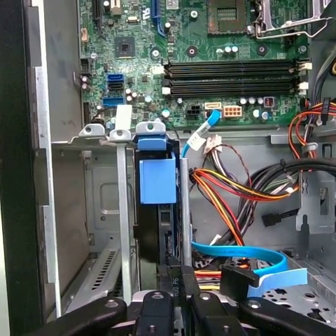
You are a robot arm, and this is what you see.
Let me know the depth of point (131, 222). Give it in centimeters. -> ~17.1 centimeters
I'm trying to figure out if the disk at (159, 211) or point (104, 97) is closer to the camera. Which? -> the disk at (159, 211)
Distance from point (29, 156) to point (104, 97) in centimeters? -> ~16.7 centimeters
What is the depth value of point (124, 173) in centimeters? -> ~16.6 centimeters
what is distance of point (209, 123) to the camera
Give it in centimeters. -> ~25.2 centimeters
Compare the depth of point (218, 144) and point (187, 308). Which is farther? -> point (218, 144)
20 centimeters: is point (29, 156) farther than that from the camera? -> no
